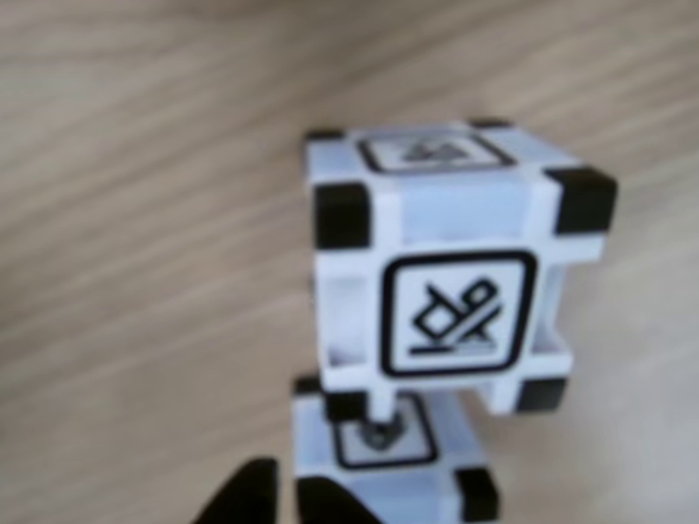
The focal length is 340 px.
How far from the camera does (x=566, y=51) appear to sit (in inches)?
4.36

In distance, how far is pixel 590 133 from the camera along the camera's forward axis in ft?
0.400

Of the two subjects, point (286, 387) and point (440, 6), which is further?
point (286, 387)

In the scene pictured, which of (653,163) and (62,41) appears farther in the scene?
(653,163)

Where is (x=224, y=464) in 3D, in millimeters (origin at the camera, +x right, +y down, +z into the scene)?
(-58, 94, 153)

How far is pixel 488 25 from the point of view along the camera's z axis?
0.105 m

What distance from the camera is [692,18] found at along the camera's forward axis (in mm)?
113

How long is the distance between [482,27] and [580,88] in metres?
0.039

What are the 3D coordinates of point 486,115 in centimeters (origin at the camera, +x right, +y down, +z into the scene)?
(4.4, -4.6, 11.4)

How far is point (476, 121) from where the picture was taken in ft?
0.377

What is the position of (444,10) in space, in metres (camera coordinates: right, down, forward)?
(0.027, -0.071, 0.102)

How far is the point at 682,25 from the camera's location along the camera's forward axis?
0.113 m

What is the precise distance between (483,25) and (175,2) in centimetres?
8.6

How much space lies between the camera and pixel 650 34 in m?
0.113

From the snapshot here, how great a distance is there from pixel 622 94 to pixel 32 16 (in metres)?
0.175

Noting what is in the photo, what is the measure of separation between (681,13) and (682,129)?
1.44 inches

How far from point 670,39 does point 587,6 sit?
0.105 ft

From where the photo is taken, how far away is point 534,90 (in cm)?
11.4

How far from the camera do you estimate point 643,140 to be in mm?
126
